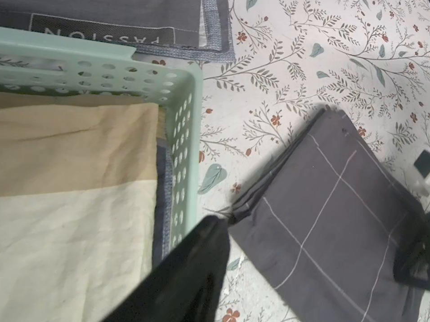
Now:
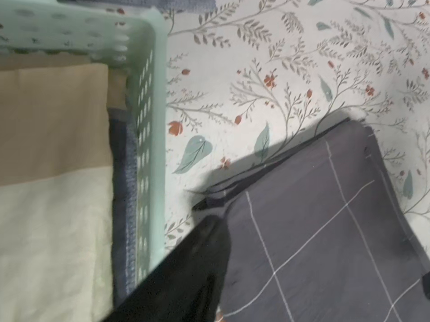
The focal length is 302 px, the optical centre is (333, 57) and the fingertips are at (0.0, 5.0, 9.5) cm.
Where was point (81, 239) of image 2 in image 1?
[134, 232]
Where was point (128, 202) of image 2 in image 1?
[165, 210]
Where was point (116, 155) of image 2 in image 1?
[159, 173]
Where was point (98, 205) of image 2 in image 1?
[147, 208]
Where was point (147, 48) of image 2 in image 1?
[186, 92]
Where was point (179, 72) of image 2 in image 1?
[204, 110]
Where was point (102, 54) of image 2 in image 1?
[151, 95]
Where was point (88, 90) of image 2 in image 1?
[144, 123]
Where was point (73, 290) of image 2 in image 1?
[127, 270]
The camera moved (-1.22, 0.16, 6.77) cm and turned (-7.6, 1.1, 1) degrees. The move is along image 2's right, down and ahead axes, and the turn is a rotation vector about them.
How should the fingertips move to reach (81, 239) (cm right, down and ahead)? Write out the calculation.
Match in image 1: (134, 232)
Lens distortion: small
Corrected for the turn = (134, 232) rotated by (7.6, -1.1, -1) degrees = (141, 187)
Shift in x = 141 - 81 = 60 px
Pixels from centre = 141 - 333 = -192 px
Depth = (focal length × move right - pixels from centre × move ahead) / shift = (302 × (-1.22) - (-192) × 6.77) / 60 = (-368.44 - (-1299.84)) / 60 = 931.4 / 60 = 15.5 cm
Right of the camera ≈ -13.0 cm
Down from the camera ≈ 8.8 cm
Offset = (right, down, depth) - fingertips = (-13.0, 8.8, 15.5) - (0.0, 5.0, 9.5) = (-13.0, 3.8, 6.0) cm
Would the fingertips close on that exact spot? no
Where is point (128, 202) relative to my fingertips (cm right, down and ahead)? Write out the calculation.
Match in image 1: (165, 210)
Lens distortion: small
Corrected for the turn = (165, 210) rotated by (7.6, -1.1, -1) degrees = (169, 167)
Shift in x = 169 - 128 = 41 px
Pixels from centre = 169 - 333 = -164 px
Depth = (focal length × move right - pixels from centre × move ahead) / shift = (302 × (-1.22) - (-164) × 6.77) / 41 = (-368.44 - (-1110.28)) / 41 = 741.84 / 41 = 18.1 cm
Right of the camera ≈ -12.3 cm
Down from the camera ≈ 8.2 cm
Offset = (right, down, depth) - fingertips = (-12.3, 8.2, 18.1) - (0.0, 5.0, 9.5) = (-12.3, 3.2, 8.6) cm
Would the fingertips close on that exact spot? no
